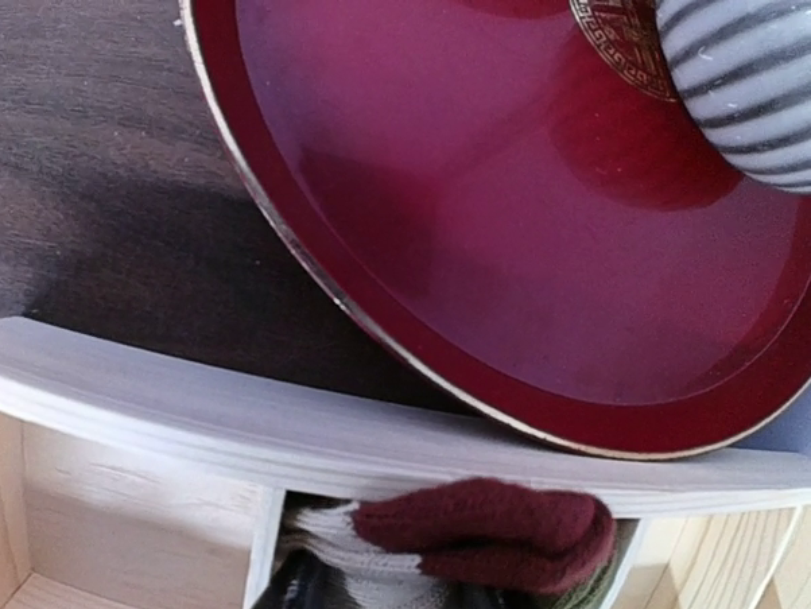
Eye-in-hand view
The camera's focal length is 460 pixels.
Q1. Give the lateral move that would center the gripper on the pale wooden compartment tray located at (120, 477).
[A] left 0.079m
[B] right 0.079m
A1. [A]

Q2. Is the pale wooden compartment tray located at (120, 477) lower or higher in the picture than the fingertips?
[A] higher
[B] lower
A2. [A]

